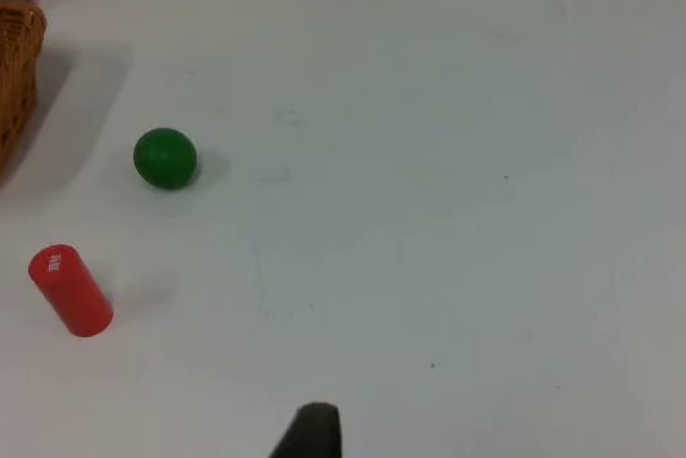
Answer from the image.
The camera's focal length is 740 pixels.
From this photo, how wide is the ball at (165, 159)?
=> 1.7 in
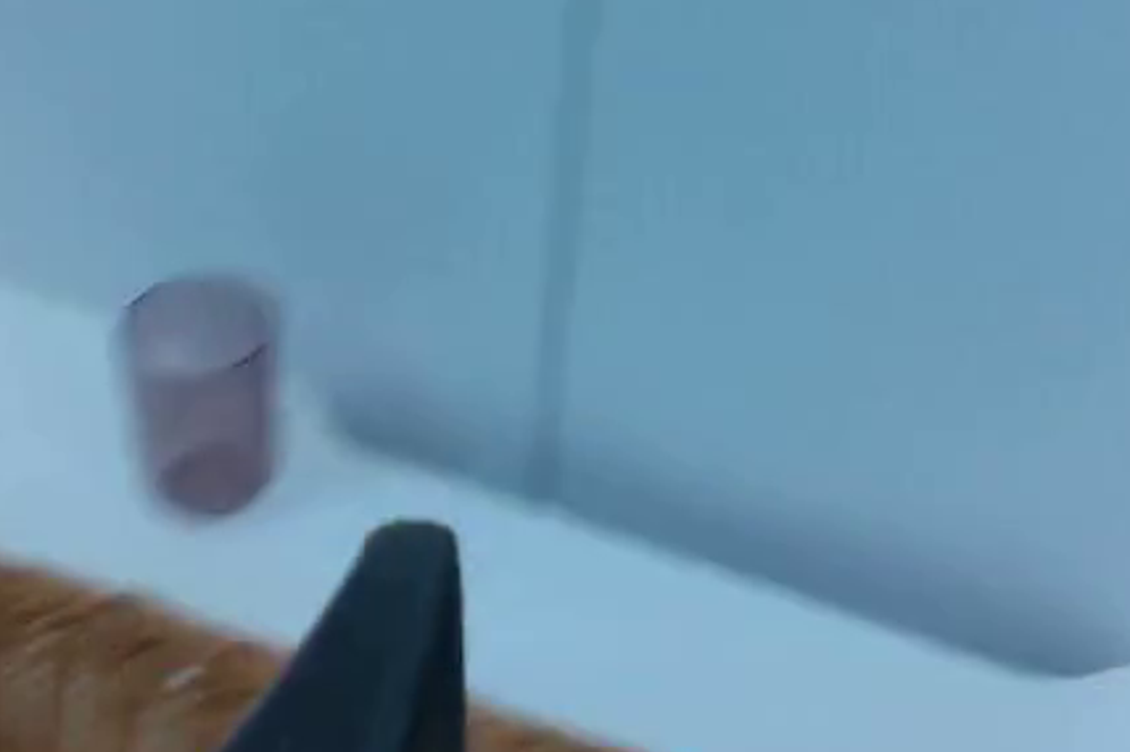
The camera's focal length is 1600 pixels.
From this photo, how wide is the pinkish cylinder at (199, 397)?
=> 2.6 in
